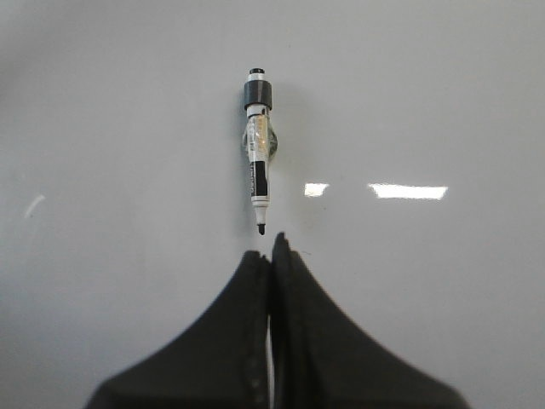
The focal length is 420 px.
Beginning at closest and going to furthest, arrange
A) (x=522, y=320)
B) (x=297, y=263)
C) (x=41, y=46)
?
(x=297, y=263)
(x=522, y=320)
(x=41, y=46)

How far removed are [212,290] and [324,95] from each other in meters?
0.195

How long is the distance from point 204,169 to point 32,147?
6.03 inches

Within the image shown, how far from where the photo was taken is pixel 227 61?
1.227 feet

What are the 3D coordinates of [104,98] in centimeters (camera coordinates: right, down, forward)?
(-15.0, -7.7, 37.3)

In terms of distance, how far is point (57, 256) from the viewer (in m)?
0.358

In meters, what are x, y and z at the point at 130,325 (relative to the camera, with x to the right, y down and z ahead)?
(-0.119, 0.116, 0.351)

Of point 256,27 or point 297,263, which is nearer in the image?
point 297,263

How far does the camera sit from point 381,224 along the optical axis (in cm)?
35.5

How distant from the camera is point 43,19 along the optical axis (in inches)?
15.13

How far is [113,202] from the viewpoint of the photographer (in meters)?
0.362

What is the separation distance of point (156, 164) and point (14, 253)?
141 millimetres

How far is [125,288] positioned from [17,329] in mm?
96

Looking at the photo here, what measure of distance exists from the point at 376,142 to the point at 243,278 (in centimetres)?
28.1

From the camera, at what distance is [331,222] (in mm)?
356

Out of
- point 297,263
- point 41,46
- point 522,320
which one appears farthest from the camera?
point 41,46

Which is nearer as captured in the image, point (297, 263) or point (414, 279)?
point (297, 263)

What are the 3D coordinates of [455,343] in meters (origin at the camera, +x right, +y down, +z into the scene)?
(0.149, 0.130, 0.345)

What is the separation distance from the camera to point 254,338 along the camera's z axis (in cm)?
7.6

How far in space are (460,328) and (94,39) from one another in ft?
1.322

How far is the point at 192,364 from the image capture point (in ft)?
0.210

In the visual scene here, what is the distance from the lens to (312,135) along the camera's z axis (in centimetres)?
36.5
